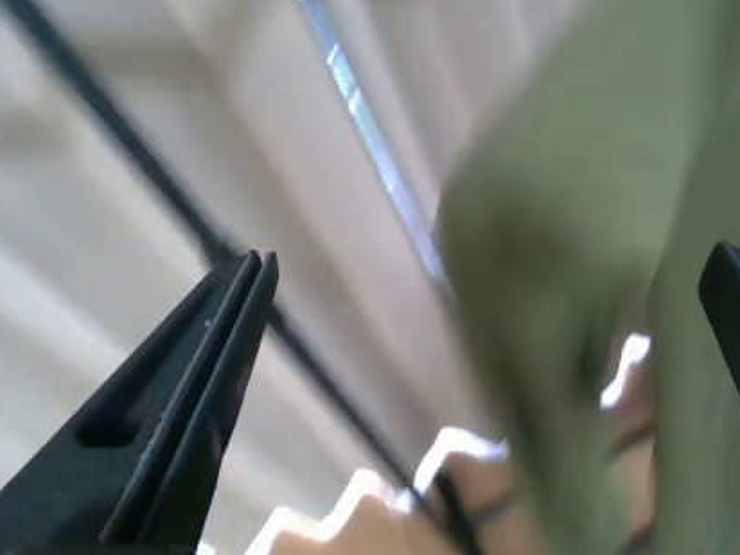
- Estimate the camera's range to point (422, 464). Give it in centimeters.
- 111.8 cm
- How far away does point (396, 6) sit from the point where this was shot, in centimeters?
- 54.6 cm
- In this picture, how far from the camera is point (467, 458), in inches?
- 46.1 in
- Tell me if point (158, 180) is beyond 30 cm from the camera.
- Yes
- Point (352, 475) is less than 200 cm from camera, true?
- Yes
